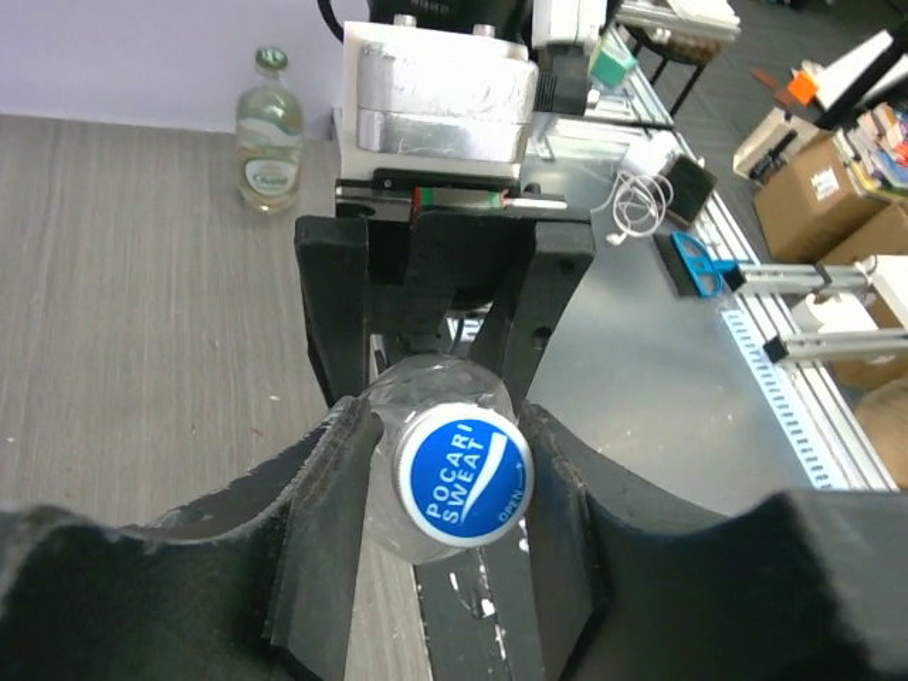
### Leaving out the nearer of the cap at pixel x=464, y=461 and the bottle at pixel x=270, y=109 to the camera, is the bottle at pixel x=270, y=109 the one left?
yes

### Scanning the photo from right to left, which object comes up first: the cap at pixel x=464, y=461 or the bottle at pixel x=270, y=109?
the cap

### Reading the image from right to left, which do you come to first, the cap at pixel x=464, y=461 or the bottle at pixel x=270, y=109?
the cap

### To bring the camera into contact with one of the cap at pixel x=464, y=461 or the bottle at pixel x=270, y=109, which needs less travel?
the cap

